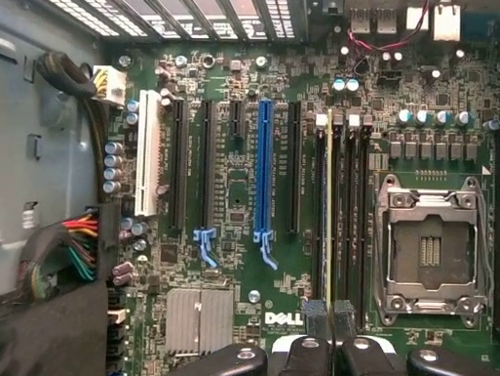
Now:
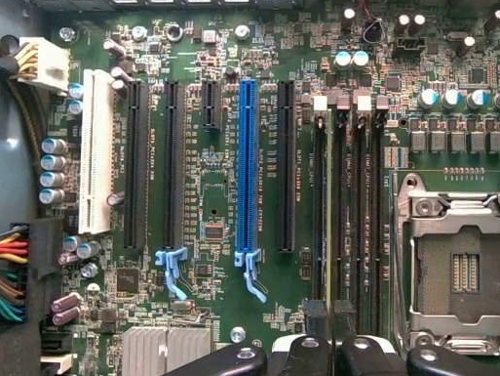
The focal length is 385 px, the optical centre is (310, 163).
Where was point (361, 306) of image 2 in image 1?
[349, 275]
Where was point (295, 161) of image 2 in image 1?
[301, 163]
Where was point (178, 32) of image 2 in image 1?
[211, 61]
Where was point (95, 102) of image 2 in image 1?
[147, 115]
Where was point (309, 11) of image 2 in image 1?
[313, 46]
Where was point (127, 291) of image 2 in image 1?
[168, 261]
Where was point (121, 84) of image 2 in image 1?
[168, 102]
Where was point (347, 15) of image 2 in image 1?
[343, 51]
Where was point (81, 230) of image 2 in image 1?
[136, 213]
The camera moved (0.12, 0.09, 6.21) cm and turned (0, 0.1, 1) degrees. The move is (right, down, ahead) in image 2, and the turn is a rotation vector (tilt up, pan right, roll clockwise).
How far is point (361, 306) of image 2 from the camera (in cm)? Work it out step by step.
Match in image 1: (349, 275)
Lens distortion: small
Corrected for the turn = (349, 275) rotated by (0, -0.1, -1) degrees = (350, 274)
Shift in y = 274 - 306 = -32 px
Pixels from centre = 274 - 163 = 111 px
Depth = (focal length · move down - pixels from centre · move ahead) / shift = (385 · 0.09 - 111 · 6.21) / (-32) = (34.65 - 689.31) / (-32) = -654.66 / (-32) = 20.5 cm
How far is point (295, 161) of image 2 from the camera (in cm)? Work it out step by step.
Match in image 1: (301, 163)
Lens distortion: small
Corrected for the turn = (301, 163) rotated by (0, -0.1, -1) degrees = (300, 163)
Shift in x = 300 - 295 = 5 px, too small to triangulate
Estimated depth ≈ 21.1 cm
